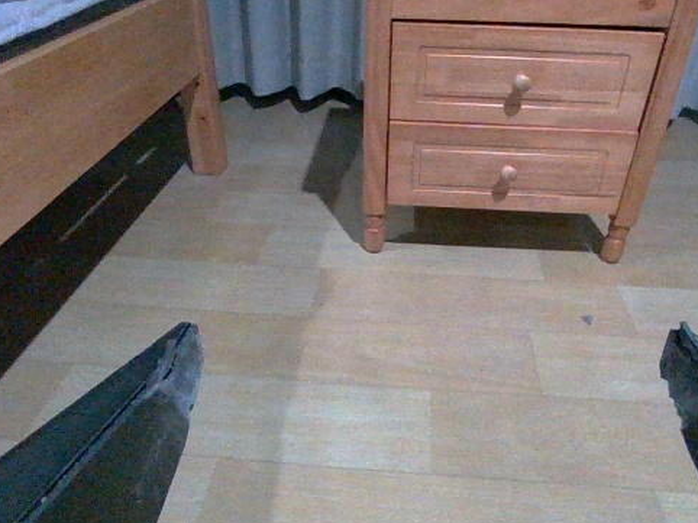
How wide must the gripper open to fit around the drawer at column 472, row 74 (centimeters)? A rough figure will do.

Looks like 14 centimeters.

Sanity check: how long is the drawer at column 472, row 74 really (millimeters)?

It measures roughly 368 millimeters.

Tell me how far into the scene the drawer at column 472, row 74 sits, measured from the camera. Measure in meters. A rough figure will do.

It's about 0.82 meters away.

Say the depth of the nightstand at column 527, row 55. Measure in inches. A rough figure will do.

I'd estimate 32 inches.

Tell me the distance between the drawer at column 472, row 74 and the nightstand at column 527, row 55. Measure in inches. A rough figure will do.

Around 3 inches, point to point.

